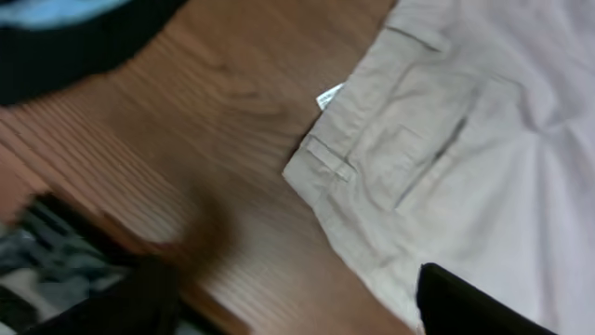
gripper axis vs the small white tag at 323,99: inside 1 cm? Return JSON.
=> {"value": false}
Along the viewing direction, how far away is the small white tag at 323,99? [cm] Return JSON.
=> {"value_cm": 27.5}
